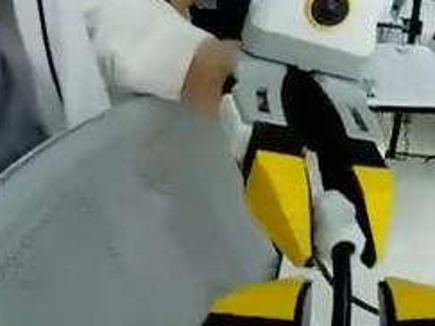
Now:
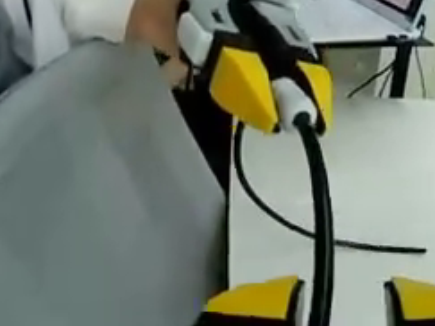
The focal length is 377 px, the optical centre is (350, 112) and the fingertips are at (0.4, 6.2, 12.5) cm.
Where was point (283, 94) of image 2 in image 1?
[325, 215]
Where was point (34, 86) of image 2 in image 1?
[66, 148]
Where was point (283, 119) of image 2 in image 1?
[320, 250]
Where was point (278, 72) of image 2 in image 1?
[328, 178]
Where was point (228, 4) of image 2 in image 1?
[282, 81]
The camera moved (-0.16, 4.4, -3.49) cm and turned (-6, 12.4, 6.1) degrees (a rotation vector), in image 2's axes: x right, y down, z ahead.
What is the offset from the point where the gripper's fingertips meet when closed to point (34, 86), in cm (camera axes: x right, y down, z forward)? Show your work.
Match in image 1: (66, 148)
Lens distortion: too large to triangulate
Estimated depth ≈ 19.5 cm
Right of the camera ≈ -22.1 cm
Down from the camera ≈ -1.8 cm
Offset = (right, down, depth) - fingertips = (-22.1, -1.8, 19.5) - (0.4, 6.2, 12.5) = (-22.5, -8.0, 7.0) cm
Between the fingers? no
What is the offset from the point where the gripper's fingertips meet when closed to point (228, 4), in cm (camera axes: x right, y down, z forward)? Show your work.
Match in image 1: (282, 81)
Lens distortion: too large to triangulate
Estimated depth ≈ 22.5 cm
Right of the camera ≈ -7.8 cm
Down from the camera ≈ -6.9 cm
Offset = (right, down, depth) - fingertips = (-7.8, -6.9, 22.5) - (0.4, 6.2, 12.5) = (-8.2, -13.1, 10.0) cm
Between the fingers? no
